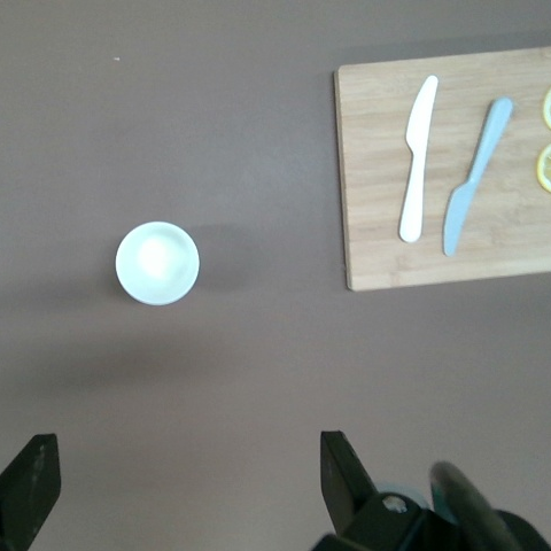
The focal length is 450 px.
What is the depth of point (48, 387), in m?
0.501
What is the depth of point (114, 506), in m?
0.520
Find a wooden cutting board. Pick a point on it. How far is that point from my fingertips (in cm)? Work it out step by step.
Where the fingertips would meet: pixel (189, 439), depth ≈ 16.4 cm
Wooden cutting board: pixel (457, 172), depth ≈ 47.5 cm
Forward = object depth − fingertip depth = 47.5 − 16.4 = 31.1 cm
Right of the fingertips ≈ 26.8 cm
Down from the fingertips ≈ -17.3 cm
Straight-line distance = √(forward² + right² + down²) = √(31.1² + 26.8² + (-17.3)²) = 44.6 cm
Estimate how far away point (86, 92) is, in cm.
46.6
